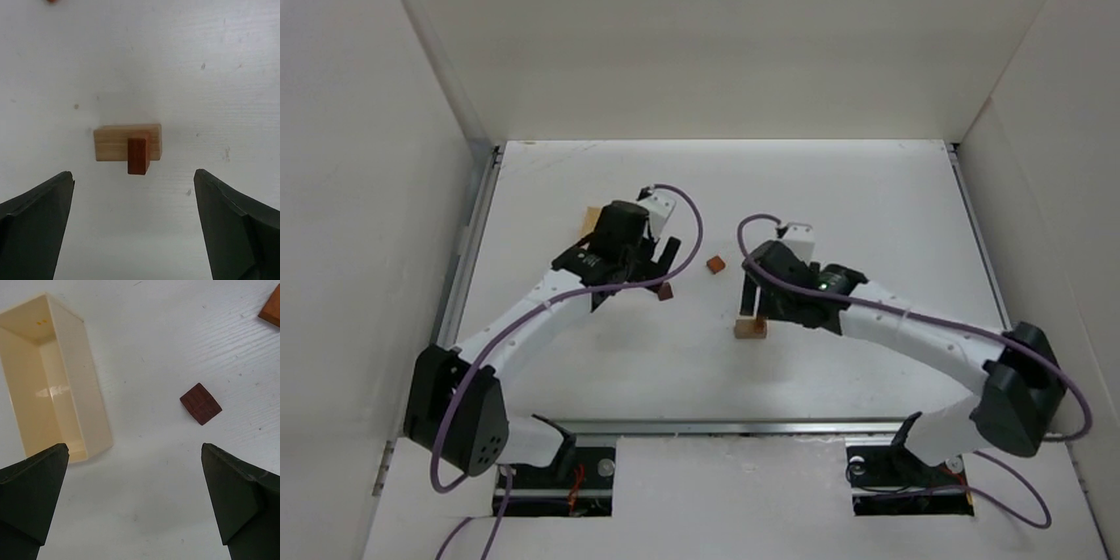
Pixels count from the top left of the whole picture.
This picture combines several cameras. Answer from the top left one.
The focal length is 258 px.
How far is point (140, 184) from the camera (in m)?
0.267
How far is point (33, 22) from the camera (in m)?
0.249
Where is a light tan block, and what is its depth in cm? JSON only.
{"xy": [115, 143], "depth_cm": 23.0}
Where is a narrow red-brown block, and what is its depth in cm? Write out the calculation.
Location: (137, 154)
Opposite edges: (127, 153), (149, 153)
Size in pixels = 149 - 127 = 22 px
Actual size ≈ 1.7 cm
Distance = focal length * actual size / size in pixels = 258 * 1.7 / 22 = 19.9 cm
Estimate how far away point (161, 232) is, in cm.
27.5
